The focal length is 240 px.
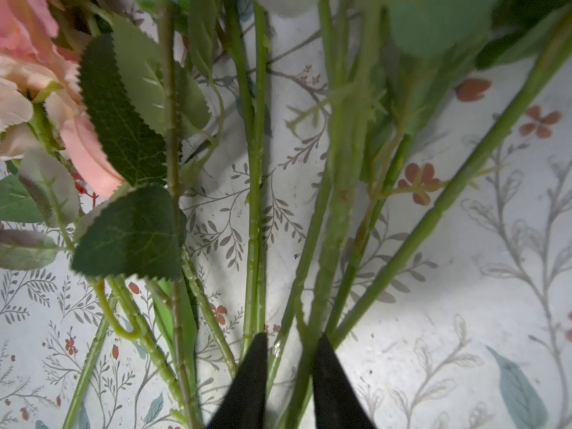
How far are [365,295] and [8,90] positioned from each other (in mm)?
199

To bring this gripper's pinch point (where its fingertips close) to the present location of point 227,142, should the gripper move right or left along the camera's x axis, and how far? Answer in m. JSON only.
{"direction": "left", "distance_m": 0.033}

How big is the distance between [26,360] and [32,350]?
14mm

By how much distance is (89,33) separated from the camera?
13.0cm

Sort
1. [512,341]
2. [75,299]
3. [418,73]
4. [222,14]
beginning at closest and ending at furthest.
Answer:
[418,73], [512,341], [222,14], [75,299]

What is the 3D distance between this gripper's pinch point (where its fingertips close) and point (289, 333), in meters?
0.04

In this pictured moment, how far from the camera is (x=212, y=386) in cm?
14.9

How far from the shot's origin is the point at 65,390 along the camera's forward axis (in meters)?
0.20

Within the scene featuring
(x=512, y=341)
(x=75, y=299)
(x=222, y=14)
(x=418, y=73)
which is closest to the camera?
(x=418, y=73)

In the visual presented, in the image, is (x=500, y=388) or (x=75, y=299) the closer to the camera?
(x=500, y=388)

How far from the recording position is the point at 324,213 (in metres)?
0.12

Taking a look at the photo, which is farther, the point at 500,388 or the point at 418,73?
the point at 500,388

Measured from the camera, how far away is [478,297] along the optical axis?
100 millimetres

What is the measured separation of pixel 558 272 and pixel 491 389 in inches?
2.10

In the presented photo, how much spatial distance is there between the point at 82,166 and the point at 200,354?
0.12 meters

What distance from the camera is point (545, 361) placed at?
9.5 centimetres

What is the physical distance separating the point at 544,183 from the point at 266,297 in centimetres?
13.0

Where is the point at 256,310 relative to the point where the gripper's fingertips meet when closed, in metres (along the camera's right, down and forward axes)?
(-0.017, 0.000, 0.036)

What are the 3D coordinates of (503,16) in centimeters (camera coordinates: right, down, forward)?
(8.0, -6.8, 8.5)

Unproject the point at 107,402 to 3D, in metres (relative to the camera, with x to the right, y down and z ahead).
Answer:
(-0.131, 0.130, 0.183)

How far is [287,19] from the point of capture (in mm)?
115

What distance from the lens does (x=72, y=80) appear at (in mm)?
132

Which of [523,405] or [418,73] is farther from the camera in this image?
[523,405]

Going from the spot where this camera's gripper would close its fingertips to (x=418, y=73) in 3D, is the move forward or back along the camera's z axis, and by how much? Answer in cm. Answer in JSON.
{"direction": "back", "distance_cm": 1.8}

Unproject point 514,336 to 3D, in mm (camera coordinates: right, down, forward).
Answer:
(94, 47, 98)

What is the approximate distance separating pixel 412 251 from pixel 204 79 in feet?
0.43

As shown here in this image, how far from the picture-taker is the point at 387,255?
110 millimetres
